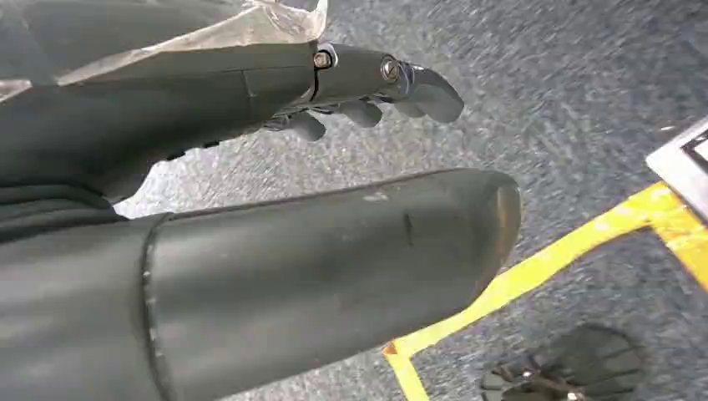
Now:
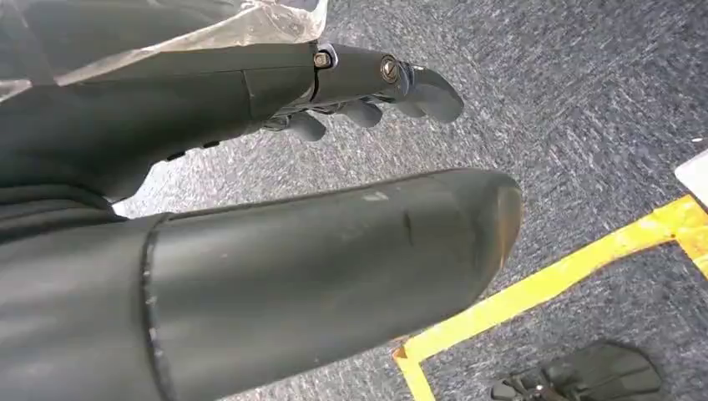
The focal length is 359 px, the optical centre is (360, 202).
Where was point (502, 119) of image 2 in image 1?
[482, 115]
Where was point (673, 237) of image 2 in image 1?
[648, 222]
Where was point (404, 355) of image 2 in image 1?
[394, 351]
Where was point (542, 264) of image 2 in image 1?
[526, 254]
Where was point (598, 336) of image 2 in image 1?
[581, 321]
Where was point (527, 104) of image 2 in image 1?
[506, 99]
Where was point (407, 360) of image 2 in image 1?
[397, 356]
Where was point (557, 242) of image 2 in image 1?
[539, 232]
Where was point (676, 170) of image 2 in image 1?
[648, 157]
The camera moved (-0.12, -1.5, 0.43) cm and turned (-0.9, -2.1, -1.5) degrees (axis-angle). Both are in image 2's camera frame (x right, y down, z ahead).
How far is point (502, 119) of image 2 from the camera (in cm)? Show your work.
In image 1: (482, 115)
Lens distortion: small
With the camera's turn undone = (482, 115) rotated by (0.9, 2.1, 1.5) degrees = (500, 111)
Disparity in y = 111 - 119 = -8 px, too small to triangulate
Estimated depth ~ 56.2 cm
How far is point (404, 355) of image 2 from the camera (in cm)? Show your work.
In image 1: (394, 351)
Lens distortion: small
With the camera's turn undone = (394, 351) rotated by (0.9, 2.1, 1.5) degrees = (403, 346)
Disparity in y = 346 - 355 = -9 px, too small to triangulate
Estimated depth ~ 64.2 cm
